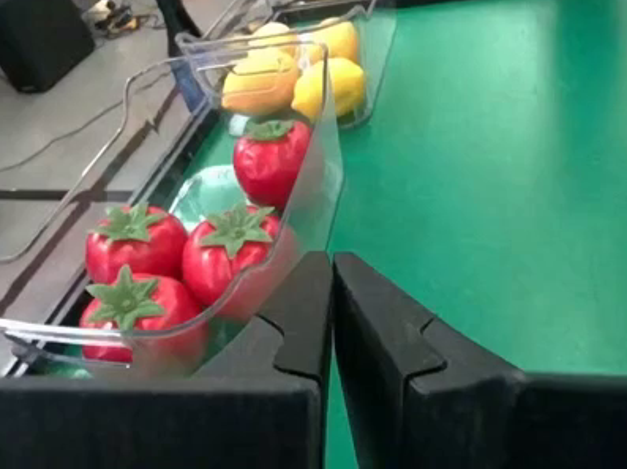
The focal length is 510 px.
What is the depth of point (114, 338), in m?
0.25
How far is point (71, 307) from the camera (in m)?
0.36
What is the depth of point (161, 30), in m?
3.54
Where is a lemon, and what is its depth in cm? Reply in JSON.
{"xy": [261, 79], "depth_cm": 46.2}
